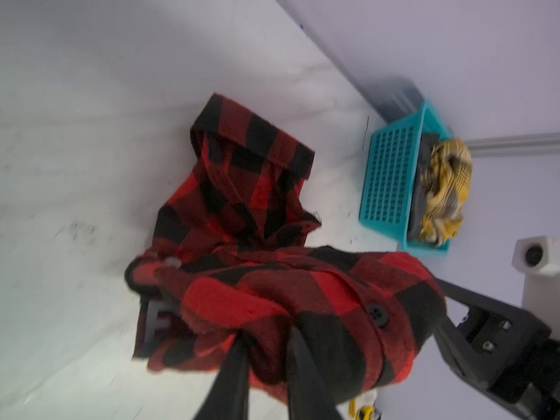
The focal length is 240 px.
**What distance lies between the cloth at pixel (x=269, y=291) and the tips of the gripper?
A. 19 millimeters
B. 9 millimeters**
A.

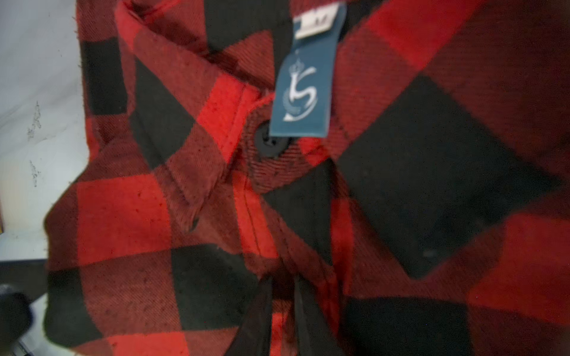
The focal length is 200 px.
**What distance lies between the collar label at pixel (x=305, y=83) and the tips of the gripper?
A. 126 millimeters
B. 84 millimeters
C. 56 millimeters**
B.

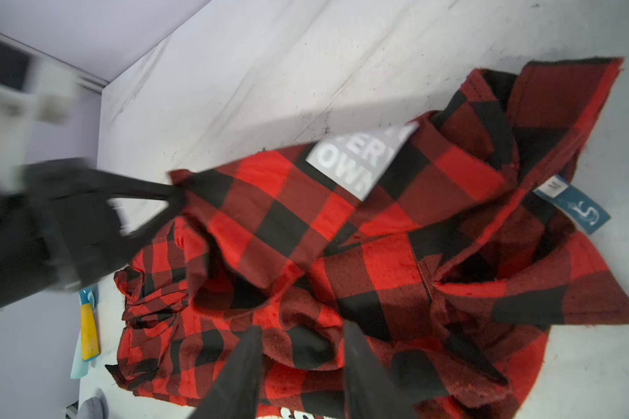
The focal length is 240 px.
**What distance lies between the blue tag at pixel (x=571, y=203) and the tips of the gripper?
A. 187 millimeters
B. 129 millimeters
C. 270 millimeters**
A.

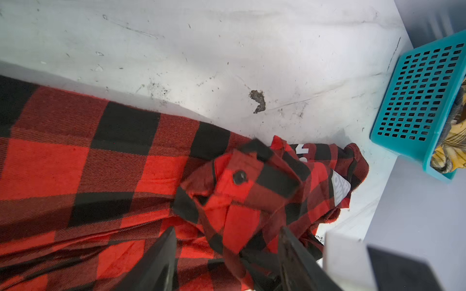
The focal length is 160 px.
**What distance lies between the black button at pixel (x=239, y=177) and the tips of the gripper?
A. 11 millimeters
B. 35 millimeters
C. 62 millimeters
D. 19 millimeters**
C.

